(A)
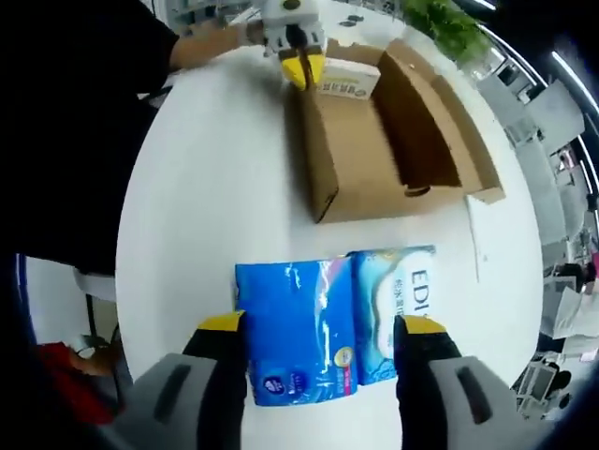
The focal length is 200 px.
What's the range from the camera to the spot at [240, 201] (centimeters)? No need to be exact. 22 cm.
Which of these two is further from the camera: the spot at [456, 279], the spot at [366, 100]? The spot at [366, 100].
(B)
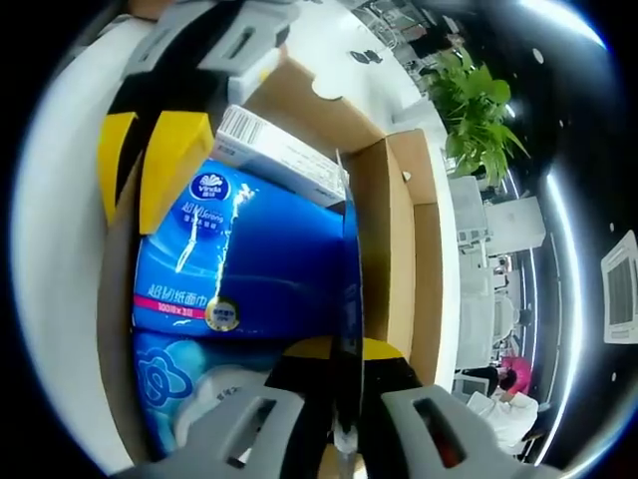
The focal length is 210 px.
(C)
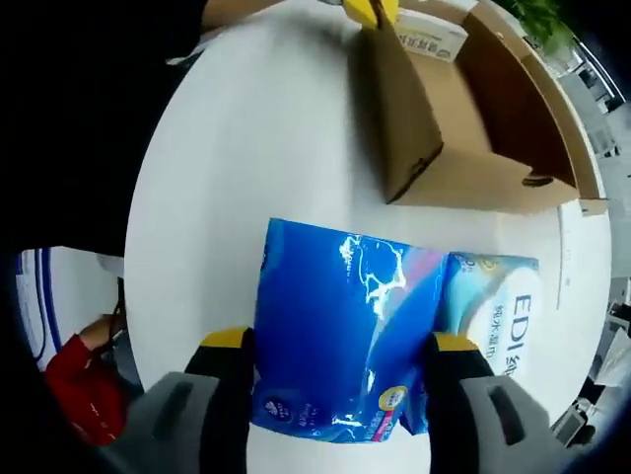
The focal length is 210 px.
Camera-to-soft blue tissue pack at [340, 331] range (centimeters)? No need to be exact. 8 cm.
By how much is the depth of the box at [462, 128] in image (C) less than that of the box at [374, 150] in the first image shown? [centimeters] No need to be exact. 10 cm.
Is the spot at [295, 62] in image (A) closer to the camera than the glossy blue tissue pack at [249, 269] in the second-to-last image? No.
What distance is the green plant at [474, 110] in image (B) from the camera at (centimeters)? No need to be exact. 33 cm.
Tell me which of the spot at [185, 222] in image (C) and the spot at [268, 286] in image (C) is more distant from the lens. The spot at [185, 222] in image (C).
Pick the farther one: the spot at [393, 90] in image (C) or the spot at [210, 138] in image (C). The spot at [210, 138] in image (C).
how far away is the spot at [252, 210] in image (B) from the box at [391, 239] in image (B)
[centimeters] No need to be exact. 10 cm.
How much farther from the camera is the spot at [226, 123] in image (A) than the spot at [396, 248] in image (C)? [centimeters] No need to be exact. 16 cm.
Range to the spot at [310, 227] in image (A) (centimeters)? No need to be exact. 23 cm.
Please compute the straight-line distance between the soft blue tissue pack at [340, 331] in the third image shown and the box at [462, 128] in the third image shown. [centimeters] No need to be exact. 22 cm.
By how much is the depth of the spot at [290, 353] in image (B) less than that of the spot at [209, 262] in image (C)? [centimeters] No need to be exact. 8 cm.
